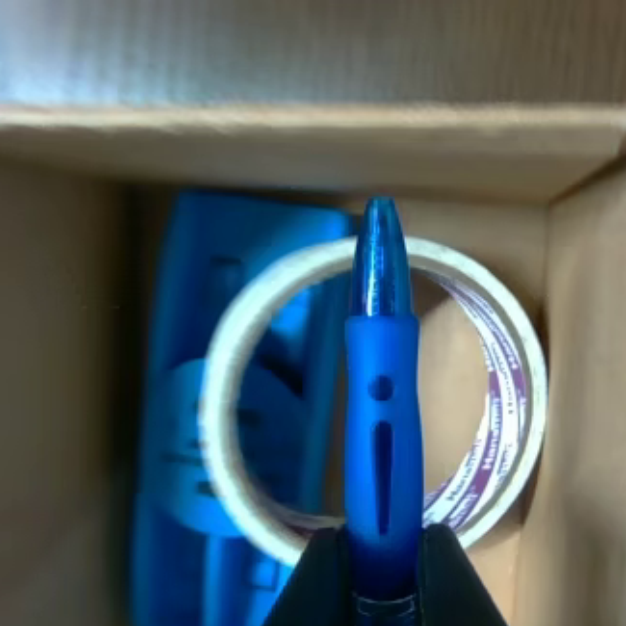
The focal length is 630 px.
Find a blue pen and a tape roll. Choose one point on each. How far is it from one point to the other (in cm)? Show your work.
Blue pen: at (384, 455), depth: about 8.6 cm
Tape roll: at (469, 501), depth: about 17.8 cm
Offset across the image: about 3.8 cm
Depth offset = 17.8 - 8.6 = 9.2 cm
Total distance = sqrt(offset across the image^2 + depth offset^2) = sqrt(3.8^2 + 9.2^2) = 10.0 cm
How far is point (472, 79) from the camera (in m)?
0.18
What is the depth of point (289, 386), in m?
0.18
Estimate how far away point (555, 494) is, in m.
0.15
